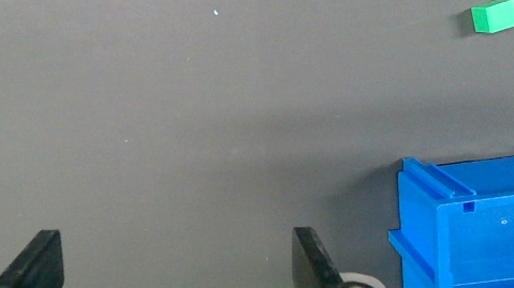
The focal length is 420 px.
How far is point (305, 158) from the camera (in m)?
0.612
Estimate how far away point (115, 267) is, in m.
0.650
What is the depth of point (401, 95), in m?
0.592
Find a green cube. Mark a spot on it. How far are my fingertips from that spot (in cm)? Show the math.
Where the fingertips would meet: at (178, 257), depth ≈ 16.4 cm
Green cube: at (494, 16), depth ≈ 53.8 cm
Forward = object depth - fingertip depth = 53.8 - 16.4 = 37.4 cm
Right of the fingertips ≈ 38.8 cm
Down from the fingertips ≈ -17.3 cm
Total distance = sqrt(forward^2 + right^2 + down^2) = sqrt(37.4^2 + 38.8^2 + (-17.3)^2) = 56.6 cm
